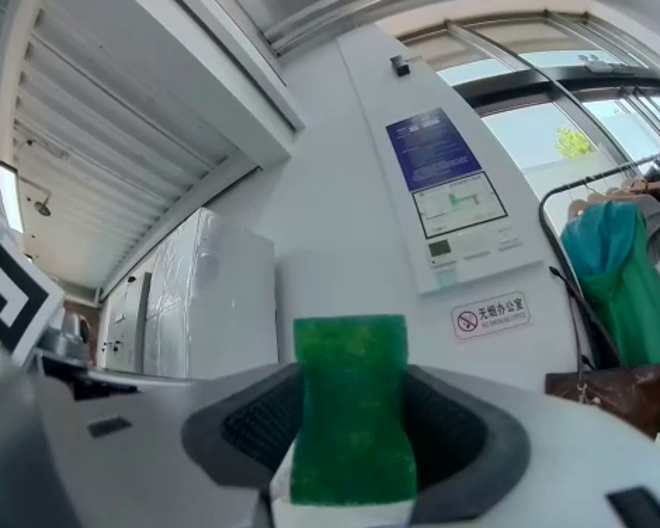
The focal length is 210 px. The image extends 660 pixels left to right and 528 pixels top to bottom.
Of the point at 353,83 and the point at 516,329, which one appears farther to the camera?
the point at 353,83

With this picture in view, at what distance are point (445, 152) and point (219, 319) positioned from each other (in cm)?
104.4

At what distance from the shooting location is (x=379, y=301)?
0.74m

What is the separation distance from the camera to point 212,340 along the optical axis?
1.889 ft

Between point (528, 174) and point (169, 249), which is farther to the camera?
point (528, 174)

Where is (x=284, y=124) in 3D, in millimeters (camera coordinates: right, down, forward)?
(-331, -965, 1312)

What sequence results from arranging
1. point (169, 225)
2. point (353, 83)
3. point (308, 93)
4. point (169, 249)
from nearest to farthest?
point (169, 249) → point (353, 83) → point (308, 93) → point (169, 225)

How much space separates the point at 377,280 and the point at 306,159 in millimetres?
880

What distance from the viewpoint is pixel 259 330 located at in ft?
2.43

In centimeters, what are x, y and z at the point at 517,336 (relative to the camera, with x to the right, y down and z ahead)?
(56.2, 22.3, 48.5)

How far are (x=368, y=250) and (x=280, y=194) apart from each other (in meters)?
0.70

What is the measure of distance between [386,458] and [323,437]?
0.04 metres

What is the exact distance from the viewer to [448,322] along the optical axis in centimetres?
60.7

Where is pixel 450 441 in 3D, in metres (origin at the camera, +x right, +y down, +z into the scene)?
(0.046, 0.071, 0.062)

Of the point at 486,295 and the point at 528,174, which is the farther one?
the point at 528,174

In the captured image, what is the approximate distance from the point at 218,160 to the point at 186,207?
534 millimetres

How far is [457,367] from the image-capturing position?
0.55 metres

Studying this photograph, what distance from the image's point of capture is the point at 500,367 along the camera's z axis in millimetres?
484

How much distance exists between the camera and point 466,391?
2.60 inches

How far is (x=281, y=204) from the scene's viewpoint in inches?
46.40

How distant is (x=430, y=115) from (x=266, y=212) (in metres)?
1.03

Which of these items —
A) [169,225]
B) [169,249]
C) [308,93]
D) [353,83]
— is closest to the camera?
[169,249]

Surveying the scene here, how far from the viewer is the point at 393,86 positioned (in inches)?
41.49
